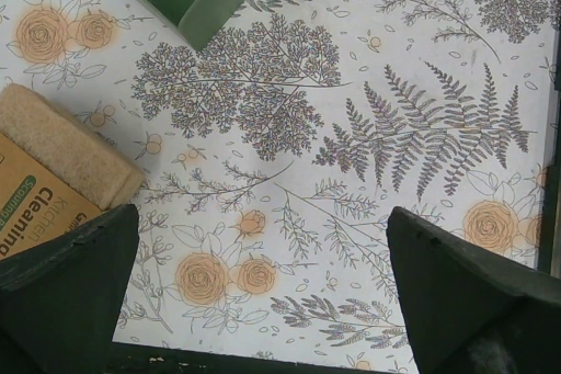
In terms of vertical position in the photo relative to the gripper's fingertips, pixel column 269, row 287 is further down.
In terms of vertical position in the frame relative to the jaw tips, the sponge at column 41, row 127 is further up.
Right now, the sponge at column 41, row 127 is 19 cm from the gripper tips.
